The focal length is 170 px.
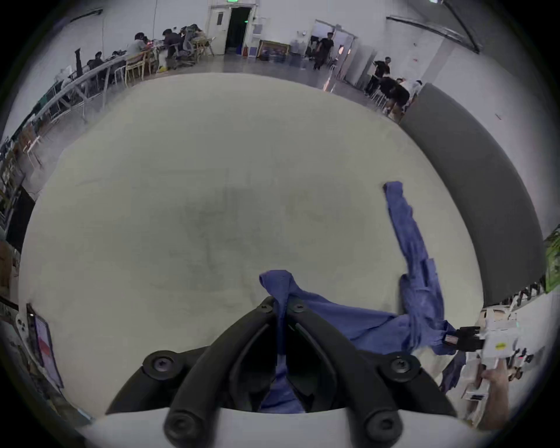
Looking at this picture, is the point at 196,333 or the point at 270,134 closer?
the point at 196,333

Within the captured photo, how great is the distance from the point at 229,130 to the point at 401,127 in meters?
1.38

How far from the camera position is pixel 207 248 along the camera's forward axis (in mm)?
233

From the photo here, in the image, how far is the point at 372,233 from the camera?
0.33m

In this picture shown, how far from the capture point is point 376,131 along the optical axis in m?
0.67

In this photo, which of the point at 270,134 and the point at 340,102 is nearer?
the point at 270,134

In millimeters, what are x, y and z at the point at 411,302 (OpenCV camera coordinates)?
(290, 172, 263)

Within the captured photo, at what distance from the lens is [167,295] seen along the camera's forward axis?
0.18 meters

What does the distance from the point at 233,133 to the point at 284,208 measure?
24.9cm

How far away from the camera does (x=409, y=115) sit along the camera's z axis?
0.87m

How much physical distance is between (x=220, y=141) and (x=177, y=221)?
0.23 metres

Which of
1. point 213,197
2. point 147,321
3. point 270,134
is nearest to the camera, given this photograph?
point 147,321

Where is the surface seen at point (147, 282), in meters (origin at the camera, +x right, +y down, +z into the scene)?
(-0.194, 0.085, 0.184)

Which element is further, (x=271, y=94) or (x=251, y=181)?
(x=271, y=94)

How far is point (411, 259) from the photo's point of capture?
32.3 centimetres

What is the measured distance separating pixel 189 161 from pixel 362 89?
7.10 metres

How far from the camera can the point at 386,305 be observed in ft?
0.84

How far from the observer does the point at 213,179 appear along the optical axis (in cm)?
29.2

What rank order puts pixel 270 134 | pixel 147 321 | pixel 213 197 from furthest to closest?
pixel 270 134 > pixel 213 197 > pixel 147 321

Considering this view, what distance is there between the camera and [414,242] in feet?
1.14

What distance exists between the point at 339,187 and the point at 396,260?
8.50 inches

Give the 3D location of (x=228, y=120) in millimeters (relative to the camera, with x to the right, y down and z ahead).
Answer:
(-148, -296, 399)

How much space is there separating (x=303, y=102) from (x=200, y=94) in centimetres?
43.1
